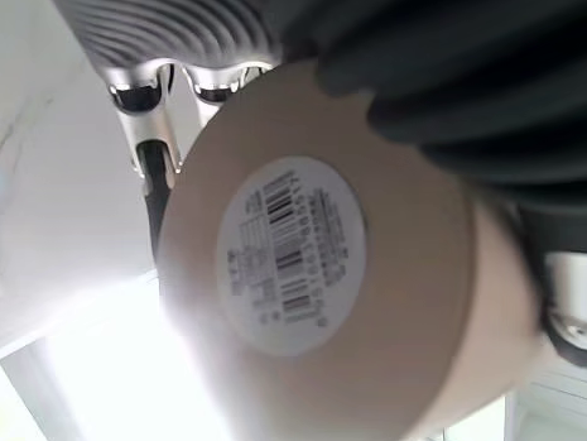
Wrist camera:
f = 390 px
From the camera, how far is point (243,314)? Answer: 88 mm
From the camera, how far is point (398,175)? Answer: 72 mm
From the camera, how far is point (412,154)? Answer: 70 mm
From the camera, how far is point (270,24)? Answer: 69 mm
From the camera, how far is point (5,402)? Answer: 907 mm
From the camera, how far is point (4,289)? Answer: 663 mm
